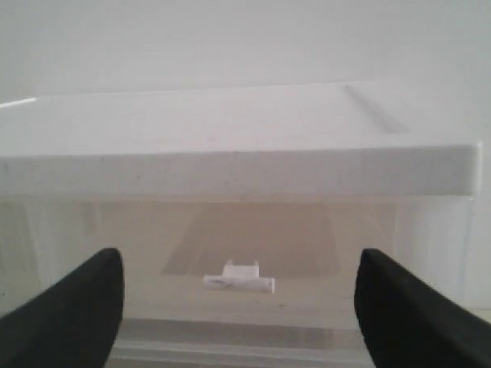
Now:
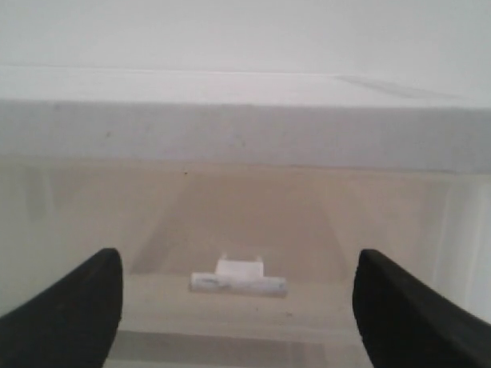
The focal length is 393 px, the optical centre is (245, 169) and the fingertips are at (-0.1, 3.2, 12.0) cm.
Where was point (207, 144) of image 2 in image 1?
[210, 181]
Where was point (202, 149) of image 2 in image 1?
[206, 184]
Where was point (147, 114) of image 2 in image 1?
[165, 160]
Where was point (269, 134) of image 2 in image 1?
[256, 172]
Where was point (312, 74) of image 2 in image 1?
[320, 86]
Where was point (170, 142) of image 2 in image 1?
[183, 179]
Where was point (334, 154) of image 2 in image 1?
[307, 183]
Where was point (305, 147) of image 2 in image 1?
[284, 180]
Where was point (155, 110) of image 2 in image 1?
[171, 156]
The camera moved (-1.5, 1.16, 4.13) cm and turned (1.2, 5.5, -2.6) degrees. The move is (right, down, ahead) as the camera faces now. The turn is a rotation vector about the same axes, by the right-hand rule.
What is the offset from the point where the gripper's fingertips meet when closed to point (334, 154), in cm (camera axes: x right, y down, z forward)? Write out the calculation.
Same point in image 1: (307, 183)
Lens distortion: small
Corrected for the turn = (307, 183) rotated by (-1.2, -5.5, 2.6) degrees = (268, 193)
Shift in x = 268 − 334 = -66 px
Pixels from centre = 268 − 245 = 23 px
Depth = (focal length × move right − pixels from centre × move ahead) / shift = (393 × (-1.5) − 23 × 4.13) / (-66) = (-589.5 − 94.99) / (-66) = -684.49 / (-66) = 10.4 cm
Right of the camera = (x − centre x) × depth / focal length = (334 − 245) × 10.4 / 393 = 2.4 cm
Down from the camera = (y − centre y) × depth / focal length = (154 − 169) × 10.4 / 393 = -0.4 cm
Offset = (right, down, depth) − fingertips = (2.4, -0.4, 10.4) − (-0.1, 3.2, 12.0) = (2.5, -3.6, -1.6) cm
Is that point where the fingertips would close? no
